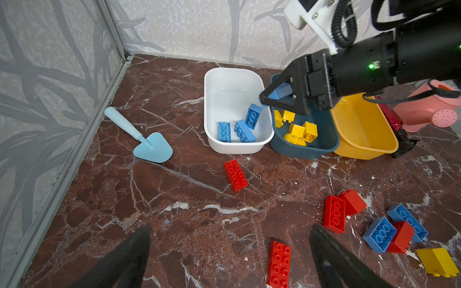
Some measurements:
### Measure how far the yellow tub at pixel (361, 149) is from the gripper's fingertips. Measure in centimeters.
It's 42.5 cm.

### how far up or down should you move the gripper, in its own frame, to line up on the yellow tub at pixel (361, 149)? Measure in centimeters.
For the arm to point straight at the yellow tub at pixel (361, 149), its up/down shift in the gripper frame is 9.4 cm down.

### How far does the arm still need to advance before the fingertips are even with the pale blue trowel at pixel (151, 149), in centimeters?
Approx. 27.3 cm.

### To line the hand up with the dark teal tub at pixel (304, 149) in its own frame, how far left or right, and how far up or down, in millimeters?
The sideways and vertical offset from the gripper's axis to the dark teal tub at pixel (304, 149) is 170 mm to the right and 84 mm down.

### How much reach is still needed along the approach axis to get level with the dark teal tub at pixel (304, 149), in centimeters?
Approximately 25.2 cm.

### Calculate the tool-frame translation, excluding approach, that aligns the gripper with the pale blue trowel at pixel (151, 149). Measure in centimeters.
Move the gripper 17.7 cm to the left and 9.3 cm down.

